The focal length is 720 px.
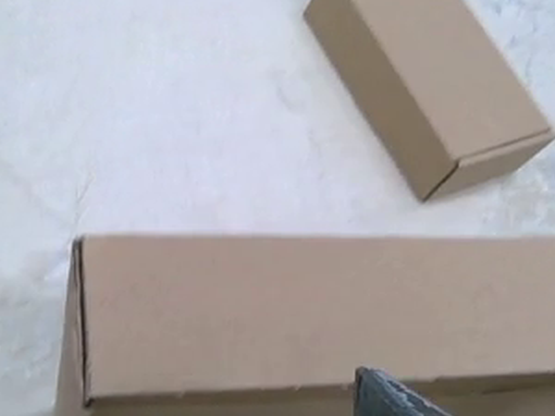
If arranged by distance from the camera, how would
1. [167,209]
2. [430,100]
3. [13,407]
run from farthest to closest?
1. [430,100]
2. [167,209]
3. [13,407]

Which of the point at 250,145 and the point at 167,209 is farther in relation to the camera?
the point at 250,145

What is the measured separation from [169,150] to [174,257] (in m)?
0.243

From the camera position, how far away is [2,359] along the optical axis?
38.2 centimetres

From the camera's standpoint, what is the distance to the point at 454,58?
531 millimetres

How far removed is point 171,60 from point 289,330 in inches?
12.76

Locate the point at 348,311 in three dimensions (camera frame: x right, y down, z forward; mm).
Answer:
(24, 36, 254)

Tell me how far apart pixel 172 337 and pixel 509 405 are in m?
0.312

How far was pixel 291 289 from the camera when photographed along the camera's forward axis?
0.253m

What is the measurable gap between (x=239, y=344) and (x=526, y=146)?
345 millimetres

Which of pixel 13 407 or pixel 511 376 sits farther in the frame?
pixel 13 407

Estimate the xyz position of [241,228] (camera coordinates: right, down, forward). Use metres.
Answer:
(-0.024, 0.014, 0.470)

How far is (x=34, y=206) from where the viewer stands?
433 millimetres

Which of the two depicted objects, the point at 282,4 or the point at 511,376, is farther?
the point at 282,4

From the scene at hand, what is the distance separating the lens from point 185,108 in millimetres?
503

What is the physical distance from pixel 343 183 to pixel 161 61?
6.09 inches

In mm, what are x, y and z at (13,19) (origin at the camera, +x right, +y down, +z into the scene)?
(-184, -131, 495)

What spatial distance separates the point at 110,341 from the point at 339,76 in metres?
0.379

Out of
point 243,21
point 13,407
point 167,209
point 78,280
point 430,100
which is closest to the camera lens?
point 78,280

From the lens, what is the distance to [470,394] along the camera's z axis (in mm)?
461

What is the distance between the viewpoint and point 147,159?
1.553 feet

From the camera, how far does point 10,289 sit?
15.84 inches

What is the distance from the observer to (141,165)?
470 millimetres
